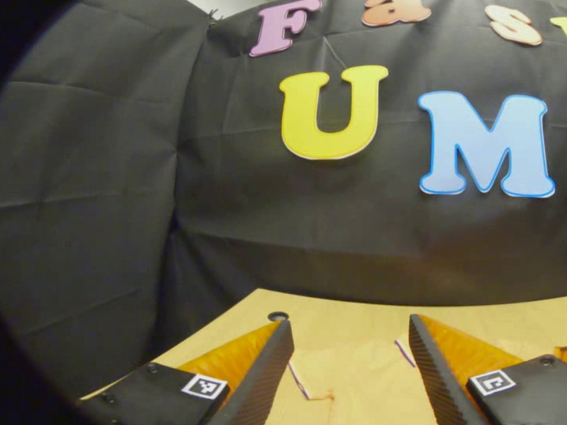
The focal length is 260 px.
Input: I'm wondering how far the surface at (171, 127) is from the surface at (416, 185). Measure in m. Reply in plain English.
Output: Best guess: 0.601 m.
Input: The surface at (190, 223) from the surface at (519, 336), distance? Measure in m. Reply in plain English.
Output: approx 0.706 m
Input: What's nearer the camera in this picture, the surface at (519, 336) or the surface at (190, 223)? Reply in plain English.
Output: Pretty sure it's the surface at (519, 336).
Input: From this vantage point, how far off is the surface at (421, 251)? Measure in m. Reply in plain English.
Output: Around 0.388 m.
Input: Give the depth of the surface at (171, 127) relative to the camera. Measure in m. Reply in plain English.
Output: 0.590 m or so.
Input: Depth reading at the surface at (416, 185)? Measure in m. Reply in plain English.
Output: The camera is 0.374 m from the surface at (416, 185).
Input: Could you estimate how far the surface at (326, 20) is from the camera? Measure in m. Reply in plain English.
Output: 0.409 m.
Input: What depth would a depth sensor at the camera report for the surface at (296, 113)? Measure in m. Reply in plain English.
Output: It's about 0.451 m away.
